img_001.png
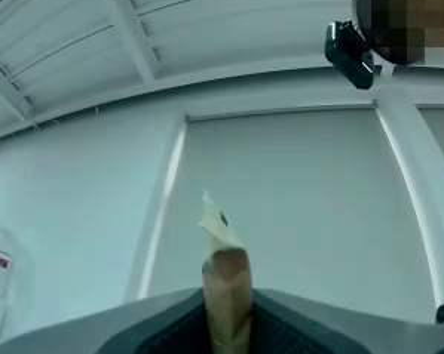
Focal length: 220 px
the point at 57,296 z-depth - 107 centimeters
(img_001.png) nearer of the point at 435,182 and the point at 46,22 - the point at 435,182
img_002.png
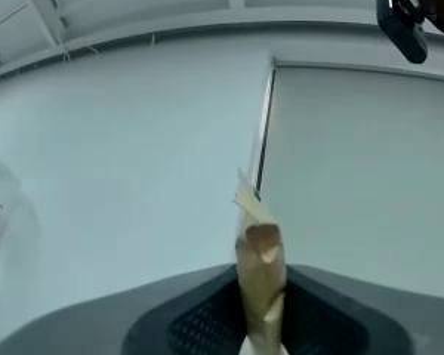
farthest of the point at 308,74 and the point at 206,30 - the point at 206,30
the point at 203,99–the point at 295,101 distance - 53 centimeters
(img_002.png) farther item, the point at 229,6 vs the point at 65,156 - the point at 229,6
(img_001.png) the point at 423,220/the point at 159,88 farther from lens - the point at 159,88
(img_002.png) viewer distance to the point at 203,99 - 108 centimeters
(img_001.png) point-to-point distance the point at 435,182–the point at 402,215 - 28 centimeters
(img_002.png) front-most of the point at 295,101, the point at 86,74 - the point at 295,101
